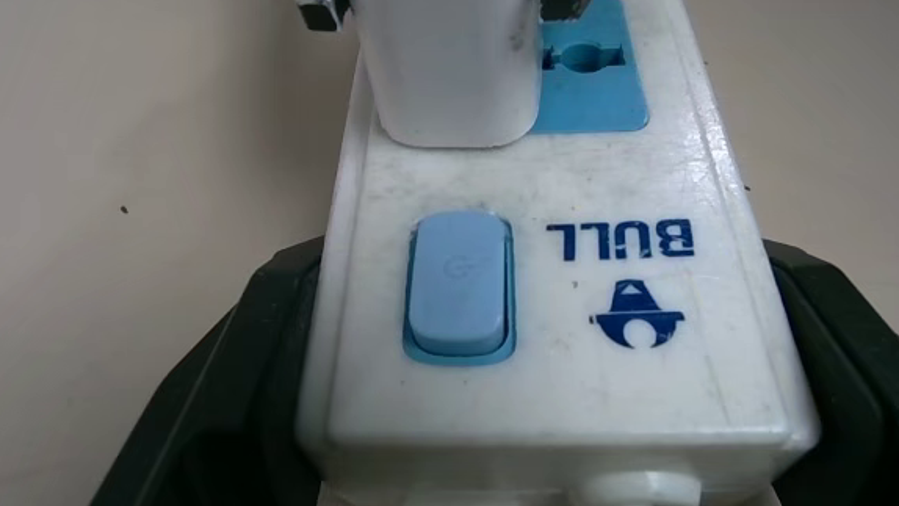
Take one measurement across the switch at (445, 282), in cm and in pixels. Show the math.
True size ~ 1.1 cm
Endpoints: (410, 282), (507, 284)
Size in the image = sqrt((507 - 410)**2 + (284 - 282)**2) = 97 px
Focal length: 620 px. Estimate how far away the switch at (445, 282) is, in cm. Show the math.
Distance = focal length * true size / size in the image = 620 * 1.1 / 97 = 7.0 cm
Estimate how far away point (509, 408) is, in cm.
6.7
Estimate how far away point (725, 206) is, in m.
0.081
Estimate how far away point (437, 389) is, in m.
0.068
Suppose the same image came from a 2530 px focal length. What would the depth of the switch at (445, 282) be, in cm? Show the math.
Distance = focal length * true size / size in the image = 2530 * 1.1 / 97 = 28.7 cm
